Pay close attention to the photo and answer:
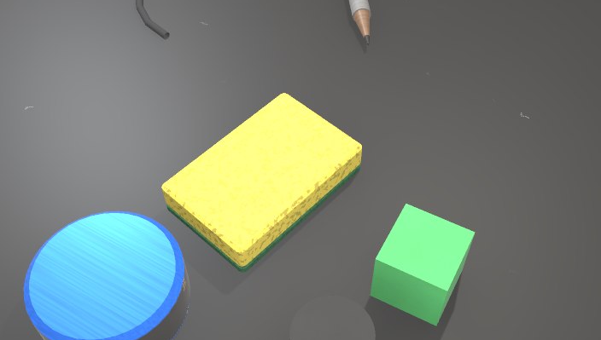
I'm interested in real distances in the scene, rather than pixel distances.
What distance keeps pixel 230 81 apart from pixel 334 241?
0.503ft

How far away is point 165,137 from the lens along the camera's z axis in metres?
0.49

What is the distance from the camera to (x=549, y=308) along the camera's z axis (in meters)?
0.41

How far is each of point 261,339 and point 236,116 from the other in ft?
0.55

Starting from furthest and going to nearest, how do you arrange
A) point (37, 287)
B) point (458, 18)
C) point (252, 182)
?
point (458, 18)
point (252, 182)
point (37, 287)

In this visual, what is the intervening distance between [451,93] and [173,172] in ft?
0.66

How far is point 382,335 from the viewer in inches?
15.86

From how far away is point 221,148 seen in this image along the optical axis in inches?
17.86

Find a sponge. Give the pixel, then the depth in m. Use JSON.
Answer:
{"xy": [262, 180], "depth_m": 0.438}

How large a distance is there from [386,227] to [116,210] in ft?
0.55

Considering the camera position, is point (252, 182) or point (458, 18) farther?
point (458, 18)

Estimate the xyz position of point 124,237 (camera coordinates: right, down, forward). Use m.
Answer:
(-0.097, 0.037, 0.402)

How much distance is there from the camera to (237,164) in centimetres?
44.6

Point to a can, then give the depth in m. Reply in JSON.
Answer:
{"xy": [107, 291], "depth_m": 0.382}

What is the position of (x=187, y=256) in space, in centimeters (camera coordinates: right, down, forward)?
(-6.8, 5.1, 43.5)

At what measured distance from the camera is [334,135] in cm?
45.9

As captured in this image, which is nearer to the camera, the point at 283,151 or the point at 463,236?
the point at 463,236

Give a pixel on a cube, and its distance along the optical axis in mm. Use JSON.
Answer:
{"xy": [420, 263], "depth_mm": 384}

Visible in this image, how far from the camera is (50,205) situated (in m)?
0.46

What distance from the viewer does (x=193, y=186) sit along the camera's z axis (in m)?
0.44
